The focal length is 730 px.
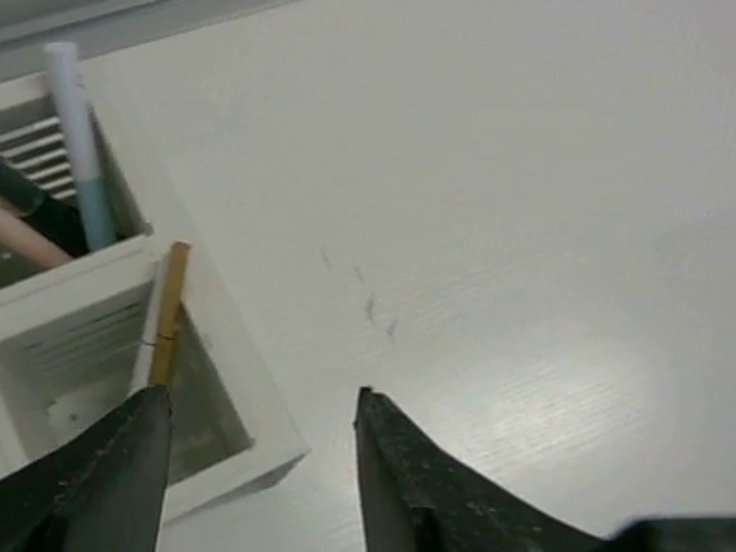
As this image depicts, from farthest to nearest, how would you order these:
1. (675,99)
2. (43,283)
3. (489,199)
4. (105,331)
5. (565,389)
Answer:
(675,99), (489,199), (565,389), (105,331), (43,283)

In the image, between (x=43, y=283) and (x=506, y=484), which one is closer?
(x=43, y=283)

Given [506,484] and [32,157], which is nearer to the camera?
[32,157]

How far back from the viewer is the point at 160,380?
288 millimetres

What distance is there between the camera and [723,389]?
0.444 meters

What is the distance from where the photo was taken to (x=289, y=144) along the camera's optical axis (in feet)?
1.482

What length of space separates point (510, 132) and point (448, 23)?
0.090 meters

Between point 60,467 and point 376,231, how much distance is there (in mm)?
353

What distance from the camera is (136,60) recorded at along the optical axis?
453mm

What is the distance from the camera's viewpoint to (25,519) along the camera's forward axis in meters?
0.077

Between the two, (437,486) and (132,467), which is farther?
(132,467)

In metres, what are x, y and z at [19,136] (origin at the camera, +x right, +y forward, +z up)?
(-0.145, 0.293, 0.058)

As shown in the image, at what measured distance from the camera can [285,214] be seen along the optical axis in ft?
1.424

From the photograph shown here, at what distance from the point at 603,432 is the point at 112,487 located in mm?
367

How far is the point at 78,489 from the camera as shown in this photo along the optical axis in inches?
3.45

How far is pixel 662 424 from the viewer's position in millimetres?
429

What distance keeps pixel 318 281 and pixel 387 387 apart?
0.073 metres

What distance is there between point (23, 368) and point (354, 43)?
0.310 metres

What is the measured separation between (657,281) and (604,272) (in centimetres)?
3.3

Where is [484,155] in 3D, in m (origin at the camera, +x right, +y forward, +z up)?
(0.072, 0.474, 0.076)

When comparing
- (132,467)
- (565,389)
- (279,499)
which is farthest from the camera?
(565,389)

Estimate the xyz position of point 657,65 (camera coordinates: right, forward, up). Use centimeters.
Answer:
(19.6, 52.4, 14.3)

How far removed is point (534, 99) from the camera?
49.6 centimetres
